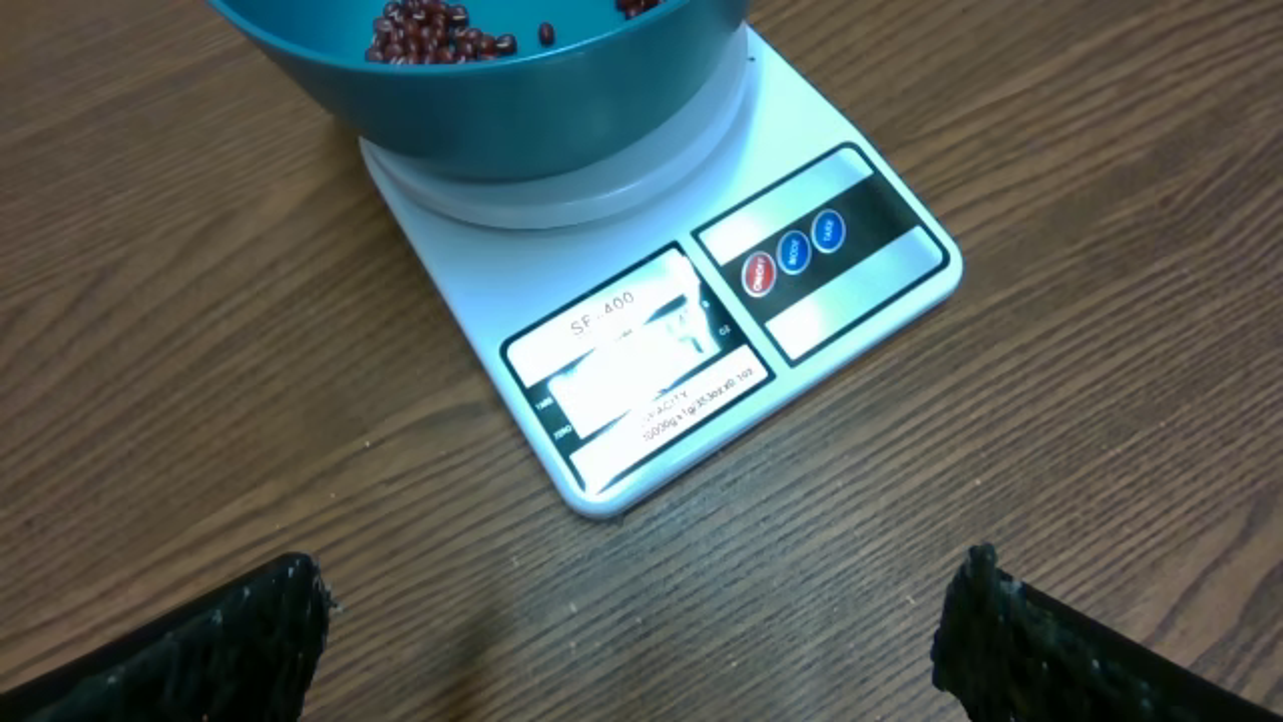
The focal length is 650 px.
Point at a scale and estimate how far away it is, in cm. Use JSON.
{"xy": [674, 279], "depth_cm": 20.9}
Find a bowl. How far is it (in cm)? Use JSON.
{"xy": [524, 117], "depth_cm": 16.0}
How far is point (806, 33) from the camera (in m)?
0.276
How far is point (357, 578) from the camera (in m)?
0.199
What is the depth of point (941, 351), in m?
0.216
